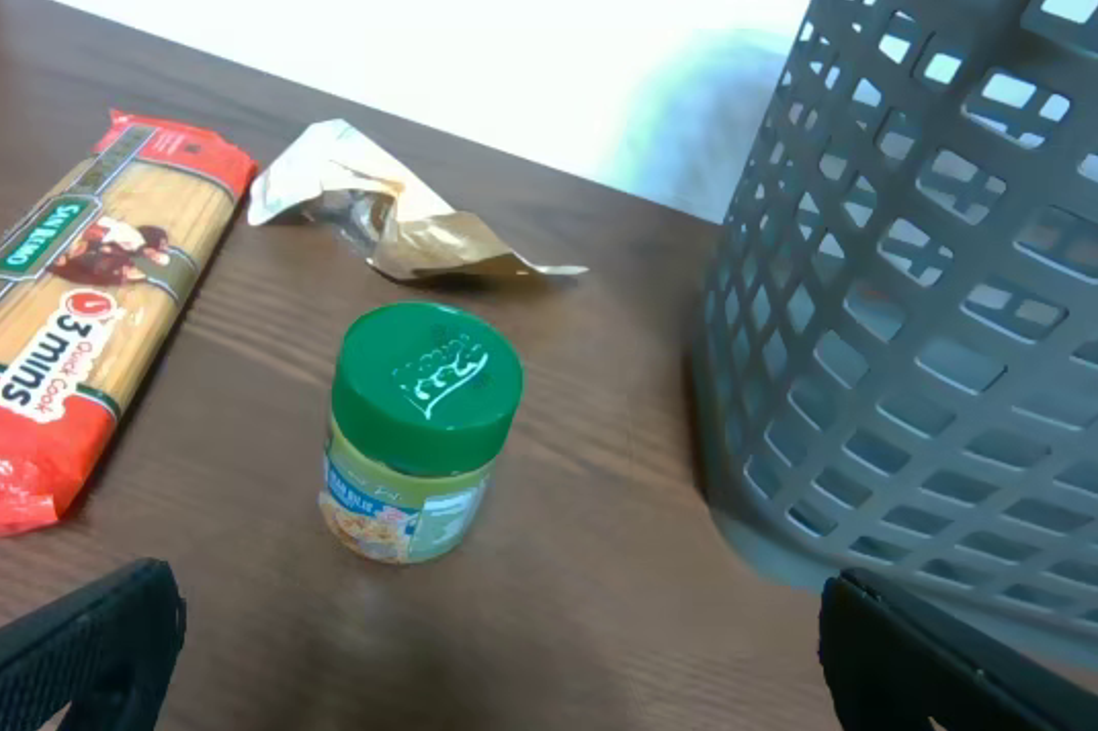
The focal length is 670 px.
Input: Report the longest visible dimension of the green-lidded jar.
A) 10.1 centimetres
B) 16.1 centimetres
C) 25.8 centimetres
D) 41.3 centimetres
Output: A
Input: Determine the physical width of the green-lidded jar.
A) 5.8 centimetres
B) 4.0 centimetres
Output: A
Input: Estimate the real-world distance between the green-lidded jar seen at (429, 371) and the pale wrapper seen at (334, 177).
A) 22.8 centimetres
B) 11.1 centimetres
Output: A
